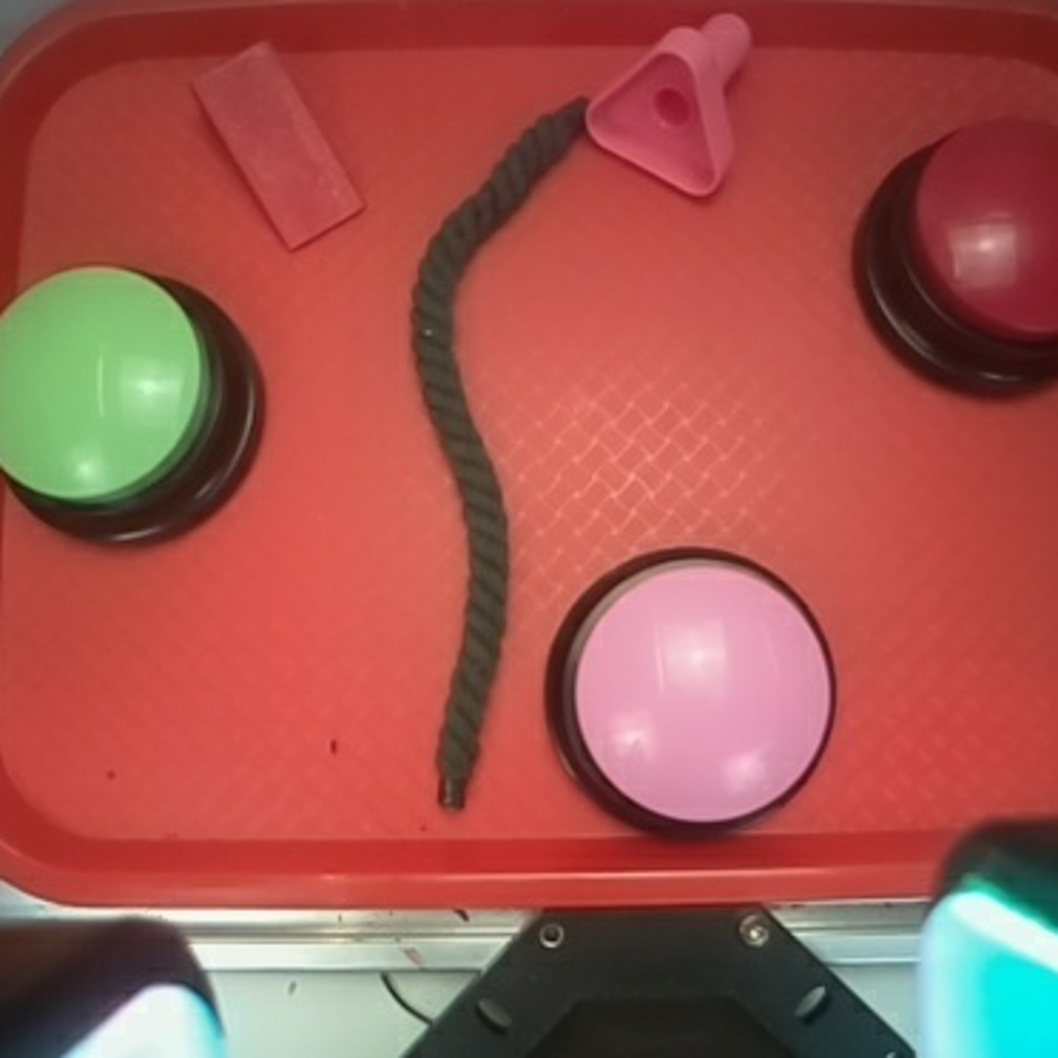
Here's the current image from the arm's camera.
Query: I need the width of the block at [280, 146]. (Unit: millimetres)
Result: Something like 30 mm.
